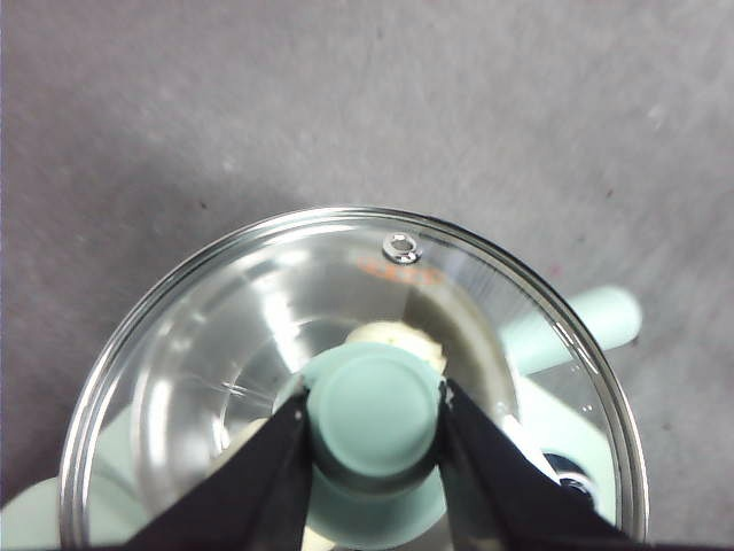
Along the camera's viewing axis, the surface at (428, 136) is 43.2 centimetres out.
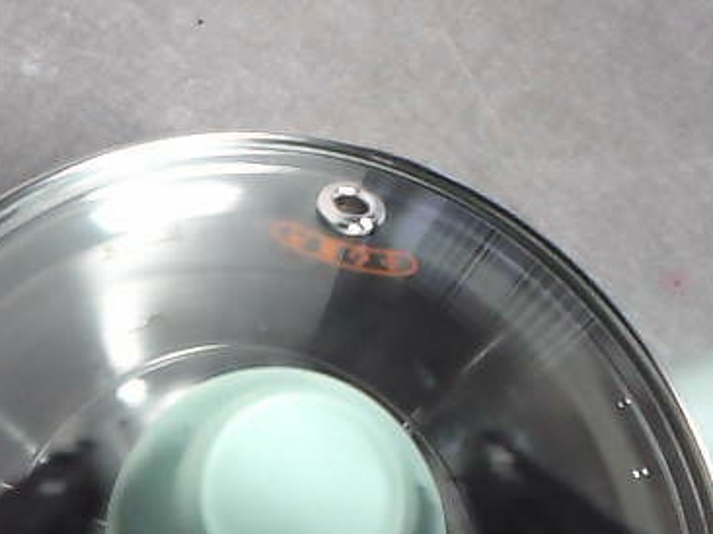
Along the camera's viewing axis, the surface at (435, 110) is 36.7 centimetres out.
